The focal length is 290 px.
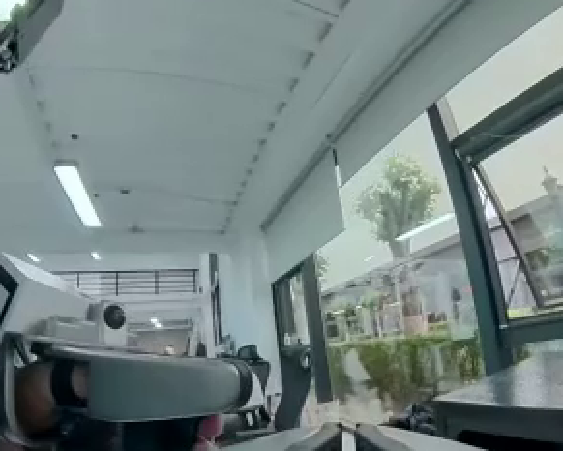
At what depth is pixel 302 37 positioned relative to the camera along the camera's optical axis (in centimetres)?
175.9

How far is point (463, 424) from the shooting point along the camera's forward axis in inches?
9.35

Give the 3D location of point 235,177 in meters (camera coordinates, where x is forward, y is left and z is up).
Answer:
(3.174, 0.492, 0.512)

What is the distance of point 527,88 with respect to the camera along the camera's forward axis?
0.889 m

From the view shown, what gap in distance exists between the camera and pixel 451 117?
1253 mm

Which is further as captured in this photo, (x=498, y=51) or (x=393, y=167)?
(x=393, y=167)

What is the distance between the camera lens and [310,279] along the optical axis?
8.055ft

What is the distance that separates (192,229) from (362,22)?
3368 mm

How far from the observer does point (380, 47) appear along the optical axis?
146.6 cm

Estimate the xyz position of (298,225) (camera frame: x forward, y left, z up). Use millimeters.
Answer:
(2631, -153, 2)

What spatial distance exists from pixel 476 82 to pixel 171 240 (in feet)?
12.405

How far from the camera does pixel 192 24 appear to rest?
162.4 centimetres

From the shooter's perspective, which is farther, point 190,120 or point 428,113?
point 190,120

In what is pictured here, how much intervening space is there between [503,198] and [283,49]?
5.230ft

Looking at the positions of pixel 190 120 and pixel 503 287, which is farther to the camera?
pixel 190 120

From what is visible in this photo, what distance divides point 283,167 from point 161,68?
1.174 metres

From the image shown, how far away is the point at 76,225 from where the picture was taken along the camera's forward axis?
3402 mm

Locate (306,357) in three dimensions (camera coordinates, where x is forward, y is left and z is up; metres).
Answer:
(1.993, -0.162, -0.959)

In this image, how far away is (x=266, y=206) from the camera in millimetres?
3104

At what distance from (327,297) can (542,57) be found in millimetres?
2067

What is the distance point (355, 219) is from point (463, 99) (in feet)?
3.370

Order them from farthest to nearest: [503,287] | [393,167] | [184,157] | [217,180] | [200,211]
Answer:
[200,211] → [217,180] → [184,157] → [393,167] → [503,287]

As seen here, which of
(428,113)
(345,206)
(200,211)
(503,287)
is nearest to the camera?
(503,287)
